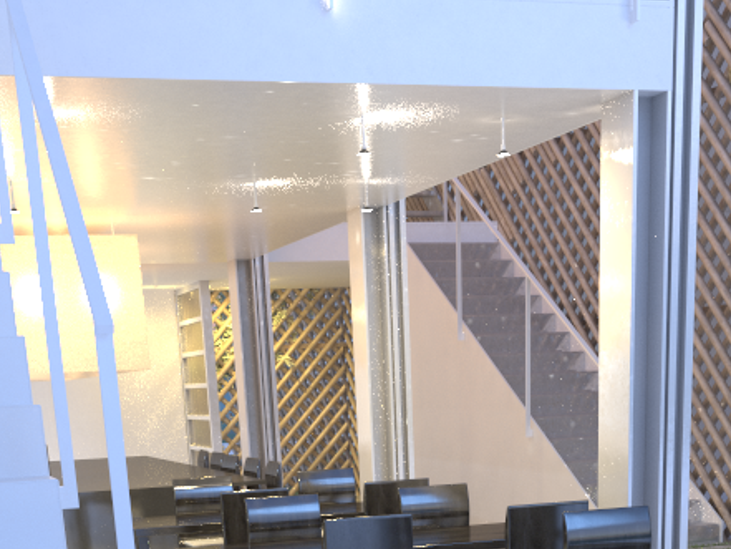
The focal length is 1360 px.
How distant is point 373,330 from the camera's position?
5066 millimetres

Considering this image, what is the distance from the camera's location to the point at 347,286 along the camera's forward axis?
29.2 feet

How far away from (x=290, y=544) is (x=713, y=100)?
3234mm

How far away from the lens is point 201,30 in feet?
9.74

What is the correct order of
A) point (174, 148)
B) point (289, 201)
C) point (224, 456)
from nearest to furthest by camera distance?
point (174, 148)
point (289, 201)
point (224, 456)

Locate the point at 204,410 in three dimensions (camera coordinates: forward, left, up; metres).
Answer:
(8.11, 0.91, -0.72)

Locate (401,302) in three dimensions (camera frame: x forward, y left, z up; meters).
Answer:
(5.04, -0.12, -0.10)

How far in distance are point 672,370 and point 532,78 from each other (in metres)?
0.66

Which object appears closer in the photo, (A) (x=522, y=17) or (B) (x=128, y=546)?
(B) (x=128, y=546)

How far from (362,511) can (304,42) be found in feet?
4.90

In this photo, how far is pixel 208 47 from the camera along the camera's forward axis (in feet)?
9.75

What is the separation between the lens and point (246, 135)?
141 inches

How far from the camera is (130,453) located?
332 inches

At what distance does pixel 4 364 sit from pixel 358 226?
3.05m

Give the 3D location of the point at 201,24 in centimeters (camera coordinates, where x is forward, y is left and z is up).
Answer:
(297, 30, 42)

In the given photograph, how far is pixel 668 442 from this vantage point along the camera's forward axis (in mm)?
3232

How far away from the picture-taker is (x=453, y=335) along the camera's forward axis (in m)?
6.60

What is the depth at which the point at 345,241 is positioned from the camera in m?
7.12

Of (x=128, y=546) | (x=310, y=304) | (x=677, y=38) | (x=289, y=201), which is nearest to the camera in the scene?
(x=128, y=546)

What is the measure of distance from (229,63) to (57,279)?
2057 millimetres

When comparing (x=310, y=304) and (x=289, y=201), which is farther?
(x=310, y=304)

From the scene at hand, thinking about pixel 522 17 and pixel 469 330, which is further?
pixel 469 330

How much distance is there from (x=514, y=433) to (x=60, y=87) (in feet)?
11.4
